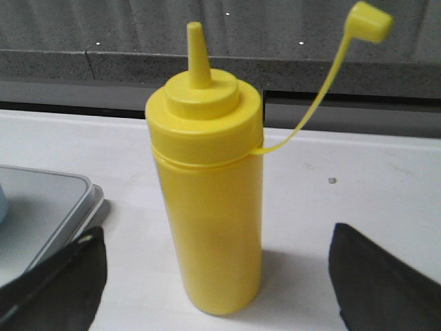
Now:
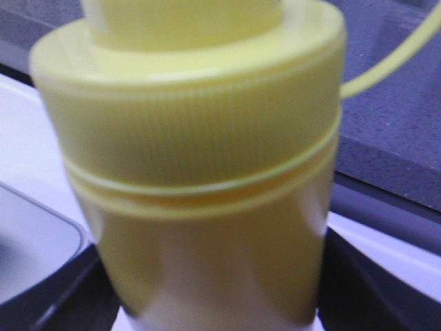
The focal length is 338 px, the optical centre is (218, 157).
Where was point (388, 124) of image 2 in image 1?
[302, 43]
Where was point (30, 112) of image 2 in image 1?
[22, 127]
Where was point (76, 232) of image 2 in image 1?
[83, 181]
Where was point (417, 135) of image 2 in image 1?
[326, 44]
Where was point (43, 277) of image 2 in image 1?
[66, 213]
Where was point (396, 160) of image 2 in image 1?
[310, 64]
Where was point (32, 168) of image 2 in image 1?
[36, 164]
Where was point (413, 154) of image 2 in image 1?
[322, 56]
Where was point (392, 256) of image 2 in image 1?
[337, 143]
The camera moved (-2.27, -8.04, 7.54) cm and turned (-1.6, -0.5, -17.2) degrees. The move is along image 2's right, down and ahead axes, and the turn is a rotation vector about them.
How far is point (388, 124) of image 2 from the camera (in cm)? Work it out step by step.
Same point in image 1: (302, 43)
Lens distortion: small
Corrected for the turn = (302, 43) rotated by (1.6, 0.5, 17.2) degrees = (338, 63)
Parallax in y = 63 - 124 = -61 px
Pixels from centre = 63 - 157 = -94 px
Depth = (focal length * move down - pixels from centre * move ahead) / parallax = (338 * (-8.04) - (-94) * 7.54) / (-61) = (-2717.52 - (-708.76)) / (-61) = -2008.76 / (-61) = 32.9 cm
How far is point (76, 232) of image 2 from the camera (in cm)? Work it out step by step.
Same point in image 1: (83, 181)
Lens distortion: small
Corrected for the turn = (83, 181) rotated by (1.6, 0.5, 17.2) degrees = (87, 131)
Parallax in y = 131 - 232 = -101 px
Pixels from centre = 131 - 157 = -26 px
Depth = (focal length * move down - pixels from centre * move ahead) / parallax = (338 * (-8.04) - (-26) * 7.54) / (-101) = (-2717.52 - (-196.04)) / (-101) = -2521.48 / (-101) = 25.0 cm
